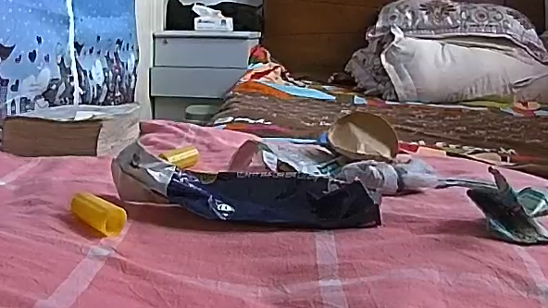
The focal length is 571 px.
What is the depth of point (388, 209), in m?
0.316
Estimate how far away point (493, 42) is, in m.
2.052
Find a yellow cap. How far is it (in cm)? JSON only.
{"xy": [97, 215], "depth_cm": 28.3}
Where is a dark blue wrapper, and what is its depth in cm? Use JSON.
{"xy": [279, 205], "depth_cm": 31.2}
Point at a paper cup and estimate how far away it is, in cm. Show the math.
Pixel: (362, 137)
Edges: (327, 131), (397, 137)
Size in pixels = √((397 - 327)² + (137 - 131)²) = 70 px
True size ≈ 5.3 cm
Depth = focal length × true size / size in pixels = 571 × 5.3 / 70 = 43.2 cm
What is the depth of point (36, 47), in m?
1.200
